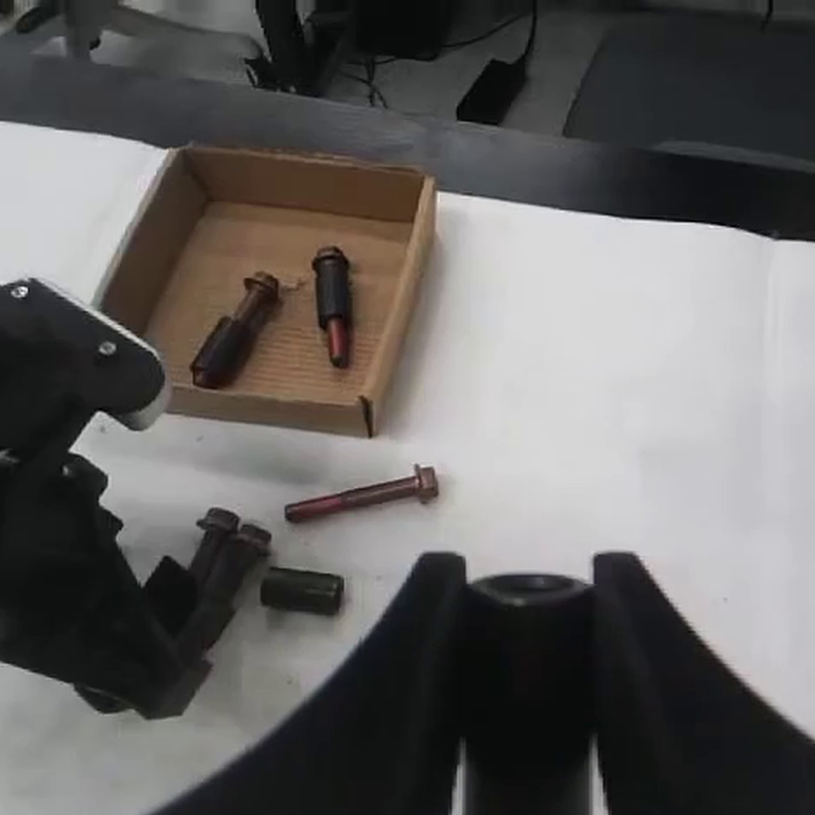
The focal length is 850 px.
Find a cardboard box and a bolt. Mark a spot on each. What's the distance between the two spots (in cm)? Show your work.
Cardboard box: at (225, 216), depth ~ 52.1 cm
Bolt: at (421, 487), depth ~ 41.8 cm
Difference in the image plane ~ 20.0 cm
Depth difference = 52.1 - 41.8 = 10.3 cm
Total distance = sqrt(difference in the image plane**2 + depth difference**2) = sqrt(20.0**2 + 10.3**2) = 22.5 cm
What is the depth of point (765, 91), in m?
1.050
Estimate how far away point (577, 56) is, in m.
1.705
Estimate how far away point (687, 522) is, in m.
0.424
